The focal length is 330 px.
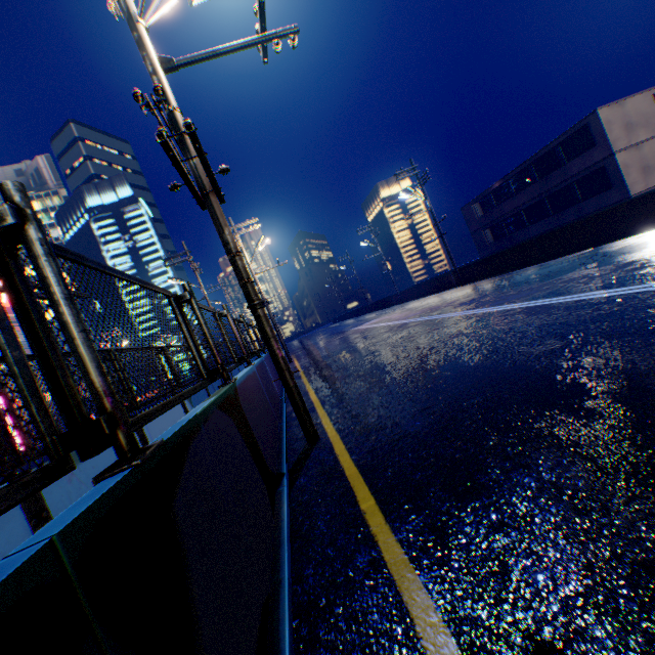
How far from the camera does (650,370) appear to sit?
3023 millimetres

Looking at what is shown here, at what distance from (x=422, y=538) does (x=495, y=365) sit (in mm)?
3339

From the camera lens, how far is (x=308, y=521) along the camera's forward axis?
2938mm

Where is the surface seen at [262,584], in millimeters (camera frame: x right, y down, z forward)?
(-421, 1666, 2119)

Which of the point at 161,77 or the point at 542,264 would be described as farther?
the point at 542,264

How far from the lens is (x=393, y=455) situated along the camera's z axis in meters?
3.47

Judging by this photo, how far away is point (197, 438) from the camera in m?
2.07

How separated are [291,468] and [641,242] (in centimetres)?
1278

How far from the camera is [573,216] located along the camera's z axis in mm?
24969

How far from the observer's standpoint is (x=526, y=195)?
2814 centimetres

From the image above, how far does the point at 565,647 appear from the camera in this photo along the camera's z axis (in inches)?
52.2

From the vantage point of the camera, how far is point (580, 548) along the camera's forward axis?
169 centimetres

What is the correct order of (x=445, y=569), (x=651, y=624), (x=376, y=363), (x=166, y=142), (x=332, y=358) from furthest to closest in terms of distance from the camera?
(x=332, y=358)
(x=376, y=363)
(x=166, y=142)
(x=445, y=569)
(x=651, y=624)

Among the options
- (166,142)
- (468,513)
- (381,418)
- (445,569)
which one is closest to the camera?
(445,569)

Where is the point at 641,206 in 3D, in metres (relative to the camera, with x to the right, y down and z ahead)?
(11.25, -4.35, 11.75)

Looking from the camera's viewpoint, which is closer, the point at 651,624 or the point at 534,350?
the point at 651,624

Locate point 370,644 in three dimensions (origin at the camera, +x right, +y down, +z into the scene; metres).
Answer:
(0.22, 1.60, 1.66)

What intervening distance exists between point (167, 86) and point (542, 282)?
1100cm

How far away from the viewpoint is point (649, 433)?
2.27 metres

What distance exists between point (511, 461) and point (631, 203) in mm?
14598

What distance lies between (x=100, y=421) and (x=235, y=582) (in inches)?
45.7

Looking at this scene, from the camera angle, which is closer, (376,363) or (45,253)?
(45,253)

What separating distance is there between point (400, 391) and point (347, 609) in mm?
3841
